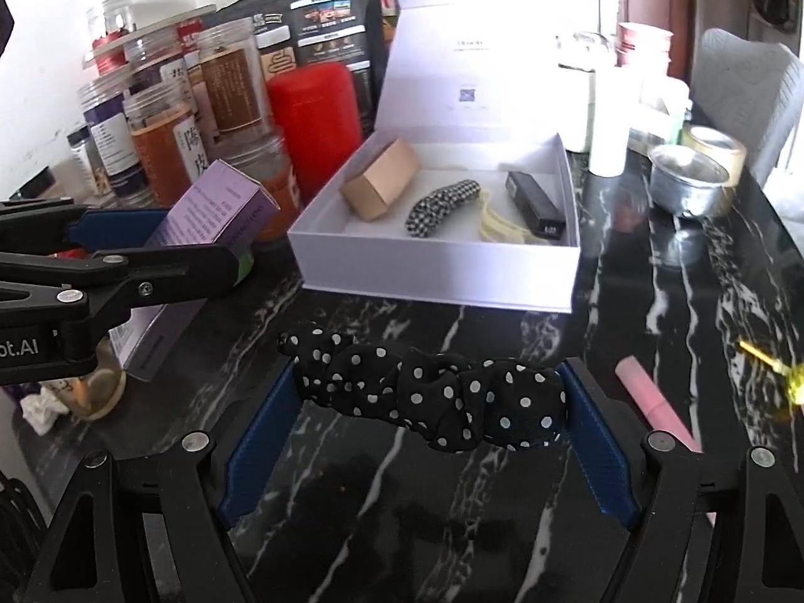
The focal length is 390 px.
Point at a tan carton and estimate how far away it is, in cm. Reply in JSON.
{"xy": [382, 184], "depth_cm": 37.3}
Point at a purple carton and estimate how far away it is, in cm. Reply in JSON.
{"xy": [205, 218], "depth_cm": 12.9}
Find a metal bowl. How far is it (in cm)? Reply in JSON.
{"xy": [686, 184], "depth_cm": 31.8}
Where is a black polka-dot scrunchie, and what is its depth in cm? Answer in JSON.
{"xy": [430, 396], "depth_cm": 9.6}
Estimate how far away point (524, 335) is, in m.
0.26
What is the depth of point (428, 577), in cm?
14.3
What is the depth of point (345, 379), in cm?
10.3
